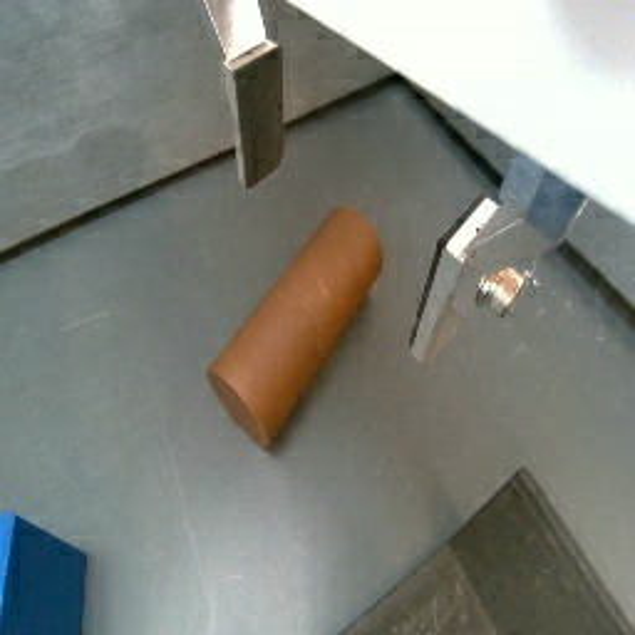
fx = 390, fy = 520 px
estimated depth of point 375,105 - 32.7 centimeters.
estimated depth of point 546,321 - 22.3 centimeters.
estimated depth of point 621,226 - 22.0 centimeters.
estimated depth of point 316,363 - 19.2 centimeters.
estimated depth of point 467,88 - 7.3 centimeters.
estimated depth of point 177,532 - 18.0 centimeters.
